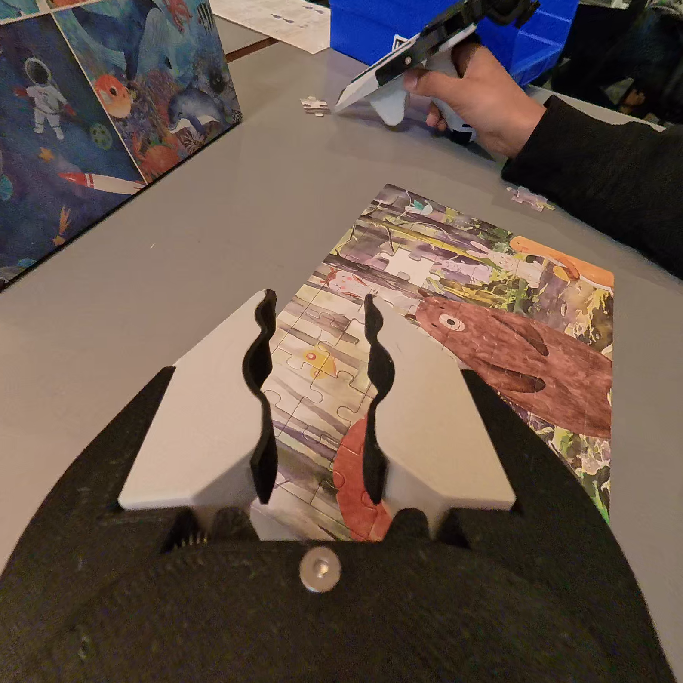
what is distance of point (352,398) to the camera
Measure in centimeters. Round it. 21 centimeters.
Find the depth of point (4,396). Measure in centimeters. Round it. 18 centimeters.
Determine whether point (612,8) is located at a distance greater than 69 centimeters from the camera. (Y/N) Y.
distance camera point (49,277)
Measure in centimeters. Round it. 22 centimeters.
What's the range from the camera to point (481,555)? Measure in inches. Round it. 2 inches.
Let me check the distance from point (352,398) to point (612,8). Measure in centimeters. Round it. 175 centimeters.
